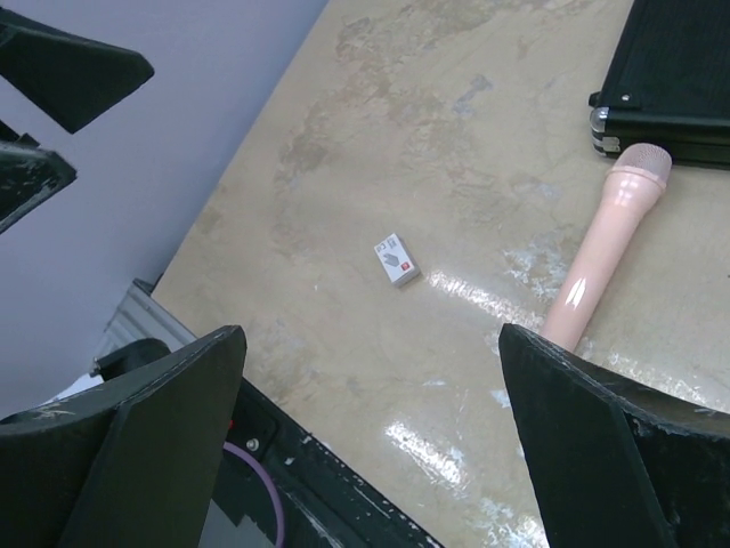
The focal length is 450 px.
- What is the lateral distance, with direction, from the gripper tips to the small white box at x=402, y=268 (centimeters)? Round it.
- Right 3 centimeters.
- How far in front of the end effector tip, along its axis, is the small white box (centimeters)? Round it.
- 24 centimeters.
